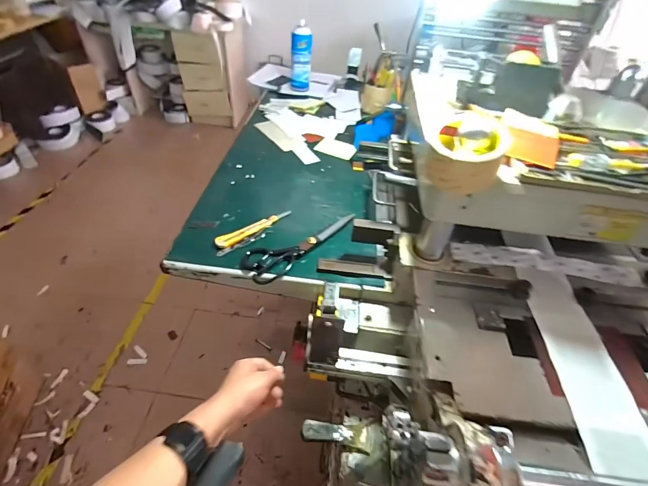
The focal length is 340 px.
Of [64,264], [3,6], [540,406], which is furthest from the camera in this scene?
[3,6]

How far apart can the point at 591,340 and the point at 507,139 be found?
0.30 metres

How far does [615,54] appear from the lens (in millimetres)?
2086

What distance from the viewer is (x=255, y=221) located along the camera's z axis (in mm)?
678

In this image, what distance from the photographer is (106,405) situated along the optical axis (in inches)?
49.77

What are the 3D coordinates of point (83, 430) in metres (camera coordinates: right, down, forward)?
(-0.847, 0.657, 1.201)

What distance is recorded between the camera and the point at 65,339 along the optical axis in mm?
1430

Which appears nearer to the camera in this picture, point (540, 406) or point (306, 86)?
point (540, 406)

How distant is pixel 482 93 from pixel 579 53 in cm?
49.8

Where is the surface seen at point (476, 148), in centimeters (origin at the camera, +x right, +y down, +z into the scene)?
(18.9, -11.7, 42.1)

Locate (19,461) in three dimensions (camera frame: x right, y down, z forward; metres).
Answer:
(-1.010, 0.725, 1.135)

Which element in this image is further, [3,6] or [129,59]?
[129,59]

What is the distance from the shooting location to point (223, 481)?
1.240 ft

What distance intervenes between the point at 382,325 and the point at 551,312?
249mm

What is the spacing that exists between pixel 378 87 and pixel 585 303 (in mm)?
794

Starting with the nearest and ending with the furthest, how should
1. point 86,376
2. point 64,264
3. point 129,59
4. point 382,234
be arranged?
1. point 382,234
2. point 86,376
3. point 64,264
4. point 129,59

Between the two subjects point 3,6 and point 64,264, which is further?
point 3,6

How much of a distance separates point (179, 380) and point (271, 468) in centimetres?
49.4

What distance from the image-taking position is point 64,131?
230.1cm

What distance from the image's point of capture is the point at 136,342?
56.59 inches

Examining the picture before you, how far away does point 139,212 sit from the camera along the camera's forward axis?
202.6cm

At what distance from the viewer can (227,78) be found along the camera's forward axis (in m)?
2.43

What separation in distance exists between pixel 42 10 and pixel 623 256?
9.849ft
